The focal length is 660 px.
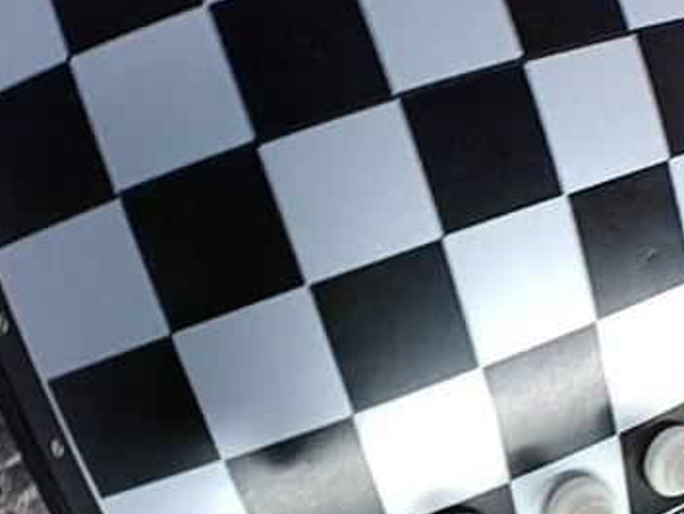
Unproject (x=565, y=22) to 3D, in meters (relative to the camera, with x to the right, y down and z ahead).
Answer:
(0.053, -0.056, 0.144)

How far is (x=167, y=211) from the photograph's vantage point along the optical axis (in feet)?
0.451

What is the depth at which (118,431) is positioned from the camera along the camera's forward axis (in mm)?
141

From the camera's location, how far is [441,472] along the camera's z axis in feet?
0.498

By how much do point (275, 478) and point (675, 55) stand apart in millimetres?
143

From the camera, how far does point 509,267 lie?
0.487 ft

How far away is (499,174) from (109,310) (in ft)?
0.299

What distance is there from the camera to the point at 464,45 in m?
0.142

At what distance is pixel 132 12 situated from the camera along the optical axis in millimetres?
132

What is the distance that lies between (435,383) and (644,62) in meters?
0.094

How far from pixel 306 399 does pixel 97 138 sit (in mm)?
73

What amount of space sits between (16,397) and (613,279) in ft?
0.473

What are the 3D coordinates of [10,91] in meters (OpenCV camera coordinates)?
(-0.072, -0.038, 0.130)

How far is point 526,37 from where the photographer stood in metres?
0.143

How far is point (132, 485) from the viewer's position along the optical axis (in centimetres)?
14.3

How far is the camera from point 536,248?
14.9cm

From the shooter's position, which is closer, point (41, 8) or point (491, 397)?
point (41, 8)

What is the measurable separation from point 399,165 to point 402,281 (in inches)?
0.99

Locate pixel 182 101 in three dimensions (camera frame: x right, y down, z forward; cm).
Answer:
(-3.3, -3.3, 13.5)
